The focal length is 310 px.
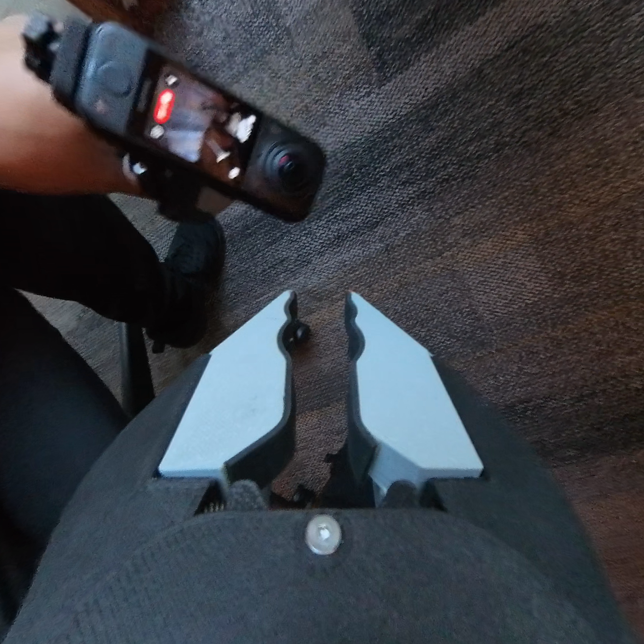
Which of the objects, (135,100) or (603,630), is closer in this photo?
(603,630)

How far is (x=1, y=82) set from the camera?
0.483 ft

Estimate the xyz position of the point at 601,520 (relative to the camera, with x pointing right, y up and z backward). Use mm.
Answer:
(509, -363, -550)

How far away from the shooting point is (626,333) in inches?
19.41

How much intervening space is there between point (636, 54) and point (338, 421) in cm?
75.9

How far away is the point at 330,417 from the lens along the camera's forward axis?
67.1 centimetres

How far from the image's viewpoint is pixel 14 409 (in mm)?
281

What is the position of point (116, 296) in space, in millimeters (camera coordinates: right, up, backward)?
(-308, 36, -461)

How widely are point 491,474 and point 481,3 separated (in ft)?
2.278

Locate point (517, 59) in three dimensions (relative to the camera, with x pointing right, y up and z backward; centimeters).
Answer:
(30.1, 40.2, -47.3)

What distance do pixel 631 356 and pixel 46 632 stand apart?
2.327ft

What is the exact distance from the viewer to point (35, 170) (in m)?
0.167

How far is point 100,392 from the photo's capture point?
1.051 ft

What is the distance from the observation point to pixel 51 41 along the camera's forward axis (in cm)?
12.6

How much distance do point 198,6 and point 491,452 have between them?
87.0 cm

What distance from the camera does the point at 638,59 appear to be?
435 millimetres

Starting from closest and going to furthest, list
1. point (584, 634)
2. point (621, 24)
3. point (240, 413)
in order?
point (584, 634) → point (240, 413) → point (621, 24)

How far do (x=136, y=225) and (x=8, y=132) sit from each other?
655 millimetres

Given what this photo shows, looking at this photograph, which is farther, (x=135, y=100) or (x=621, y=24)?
(x=621, y=24)

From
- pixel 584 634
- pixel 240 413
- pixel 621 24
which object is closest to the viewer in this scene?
pixel 584 634

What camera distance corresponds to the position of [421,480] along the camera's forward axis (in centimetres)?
6.2

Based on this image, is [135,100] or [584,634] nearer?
[584,634]

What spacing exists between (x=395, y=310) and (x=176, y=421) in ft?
1.807
